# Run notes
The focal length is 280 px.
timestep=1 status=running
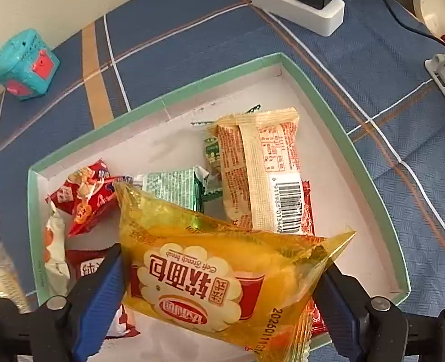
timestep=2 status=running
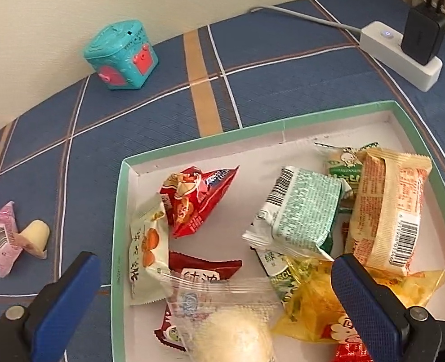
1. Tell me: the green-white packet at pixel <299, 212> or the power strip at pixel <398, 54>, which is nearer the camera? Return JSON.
{"answer": "green-white packet"}
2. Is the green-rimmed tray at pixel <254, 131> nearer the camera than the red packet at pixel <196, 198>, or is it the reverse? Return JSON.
{"answer": "red packet"}
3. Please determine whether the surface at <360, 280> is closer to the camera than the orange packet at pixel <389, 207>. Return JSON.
{"answer": true}
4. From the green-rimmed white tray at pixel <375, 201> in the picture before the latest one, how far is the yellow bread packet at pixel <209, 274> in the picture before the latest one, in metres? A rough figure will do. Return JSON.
{"answer_m": 0.15}
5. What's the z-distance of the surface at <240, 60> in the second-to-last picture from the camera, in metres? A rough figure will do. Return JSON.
{"answer_m": 0.28}
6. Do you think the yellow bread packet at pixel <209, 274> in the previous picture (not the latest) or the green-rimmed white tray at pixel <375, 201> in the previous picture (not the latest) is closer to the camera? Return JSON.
{"answer": "yellow bread packet"}
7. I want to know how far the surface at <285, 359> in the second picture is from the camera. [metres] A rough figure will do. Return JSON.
{"answer_m": 0.18}
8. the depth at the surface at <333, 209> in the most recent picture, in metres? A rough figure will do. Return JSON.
{"answer_m": 0.18}
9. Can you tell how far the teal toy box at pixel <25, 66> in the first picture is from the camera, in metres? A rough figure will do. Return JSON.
{"answer_m": 0.29}
